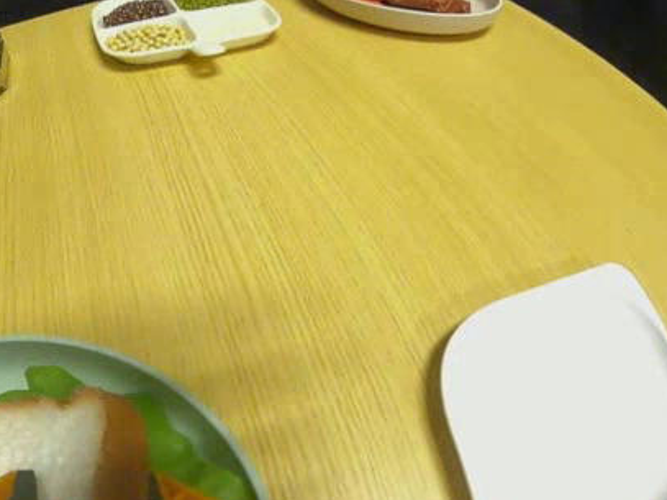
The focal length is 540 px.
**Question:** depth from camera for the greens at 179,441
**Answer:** 18.3 cm

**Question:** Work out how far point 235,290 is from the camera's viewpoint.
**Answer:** 25.7 cm

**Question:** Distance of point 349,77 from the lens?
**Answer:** 39.0 cm

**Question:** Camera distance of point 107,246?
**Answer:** 26.7 cm

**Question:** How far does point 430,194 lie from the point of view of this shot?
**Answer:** 31.4 cm

